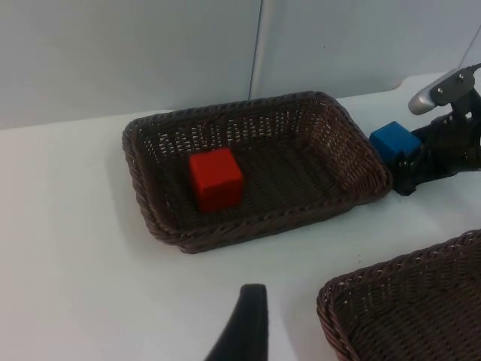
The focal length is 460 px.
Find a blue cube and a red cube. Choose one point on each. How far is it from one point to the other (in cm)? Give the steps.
Blue cube: at (391, 139), depth ≈ 61.7 cm
Red cube: at (218, 180), depth ≈ 51.5 cm
Gap across the image ≈ 23.3 cm
Depth gap = 61.7 − 51.5 = 10.2 cm
Straight-line distance = √(gap across the image² + depth gap²) = √(23.3² + 10.2²) = 25.4 cm
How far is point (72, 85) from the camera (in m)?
0.609
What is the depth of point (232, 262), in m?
0.528
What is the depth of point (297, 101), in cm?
62.3
